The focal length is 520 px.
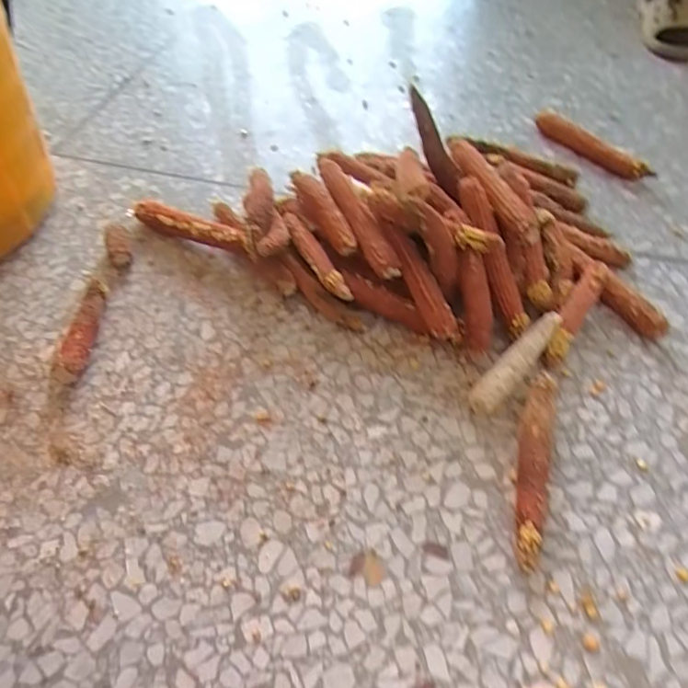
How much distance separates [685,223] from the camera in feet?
2.40

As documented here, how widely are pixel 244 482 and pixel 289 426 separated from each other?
7.4 cm

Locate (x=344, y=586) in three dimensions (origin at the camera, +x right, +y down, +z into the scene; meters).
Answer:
(0.000, 0.212, 0.458)

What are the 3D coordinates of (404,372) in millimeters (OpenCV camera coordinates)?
(68, 32, 595)

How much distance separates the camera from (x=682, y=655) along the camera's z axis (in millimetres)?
424

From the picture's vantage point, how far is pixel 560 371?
1.921 ft

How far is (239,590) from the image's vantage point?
0.46 metres

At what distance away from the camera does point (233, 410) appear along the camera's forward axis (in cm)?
57.2

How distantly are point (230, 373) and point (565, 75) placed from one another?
33.28 inches

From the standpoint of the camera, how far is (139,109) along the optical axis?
1028mm

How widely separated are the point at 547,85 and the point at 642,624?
88.7 cm

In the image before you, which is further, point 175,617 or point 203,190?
point 203,190

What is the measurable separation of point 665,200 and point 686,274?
14.7 cm

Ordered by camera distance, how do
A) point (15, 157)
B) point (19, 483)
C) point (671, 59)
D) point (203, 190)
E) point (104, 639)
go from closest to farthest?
point (104, 639) < point (19, 483) < point (15, 157) < point (203, 190) < point (671, 59)

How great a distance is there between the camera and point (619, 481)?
1.671 ft

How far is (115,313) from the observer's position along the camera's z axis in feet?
2.19

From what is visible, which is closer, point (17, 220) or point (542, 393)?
point (542, 393)

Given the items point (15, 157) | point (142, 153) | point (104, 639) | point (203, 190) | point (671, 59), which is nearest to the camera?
point (104, 639)

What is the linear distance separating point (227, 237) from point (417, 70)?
0.58 m

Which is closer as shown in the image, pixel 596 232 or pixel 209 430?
pixel 209 430

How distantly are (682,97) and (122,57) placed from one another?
1147 mm

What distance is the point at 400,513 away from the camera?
19.49 inches

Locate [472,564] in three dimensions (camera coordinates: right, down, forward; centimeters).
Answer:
(11.5, 19.7, 46.8)
